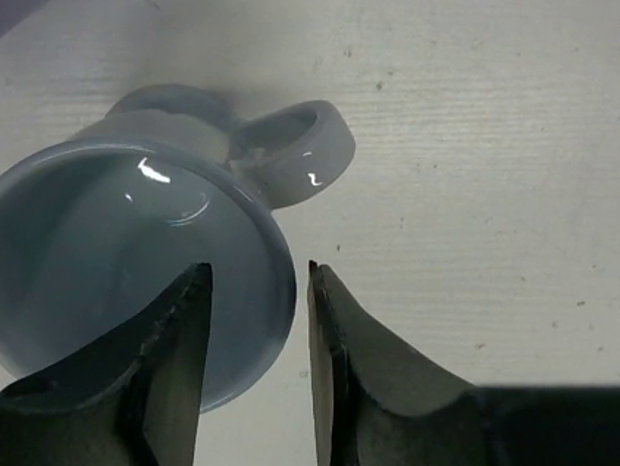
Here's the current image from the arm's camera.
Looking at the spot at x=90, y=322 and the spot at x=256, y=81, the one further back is the spot at x=256, y=81.
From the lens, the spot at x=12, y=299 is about 153 millimetres away.
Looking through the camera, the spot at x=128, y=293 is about 169 millimetres away.
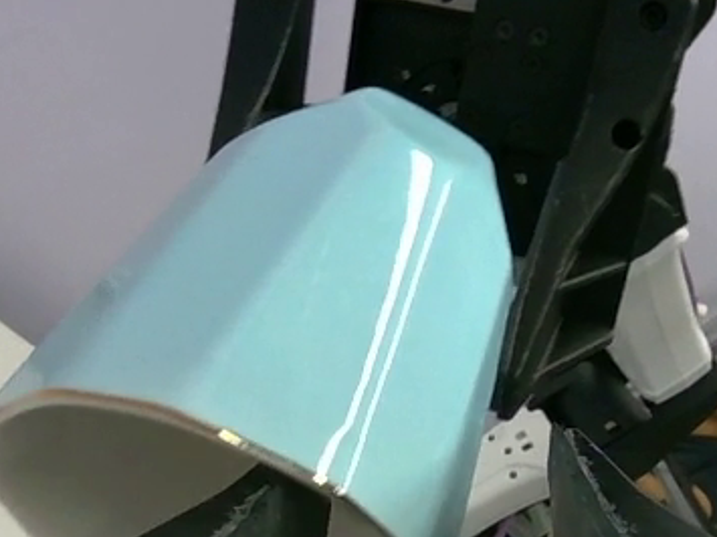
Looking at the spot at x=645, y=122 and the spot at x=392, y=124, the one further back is the spot at x=645, y=122.
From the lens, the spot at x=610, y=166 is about 201 millimetres away.
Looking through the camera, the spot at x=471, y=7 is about 245 millimetres away.
